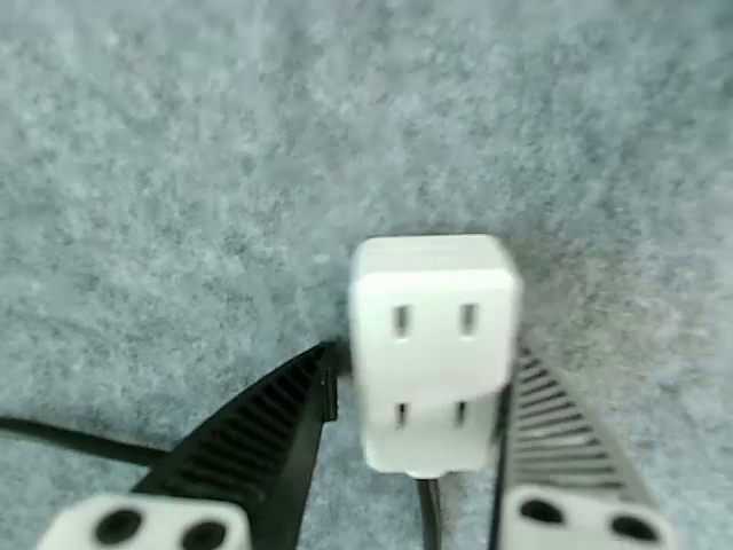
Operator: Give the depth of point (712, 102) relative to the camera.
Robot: From the viewpoint of this photo, point (712, 102) is 3.5 inches away.
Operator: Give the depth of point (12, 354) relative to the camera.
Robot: From the viewpoint of this photo, point (12, 354) is 4.7 inches away.
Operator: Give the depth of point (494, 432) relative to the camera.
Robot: From the viewpoint of this photo, point (494, 432) is 4.3 inches away.
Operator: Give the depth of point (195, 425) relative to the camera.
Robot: From the viewpoint of this photo, point (195, 425) is 4.9 inches away.
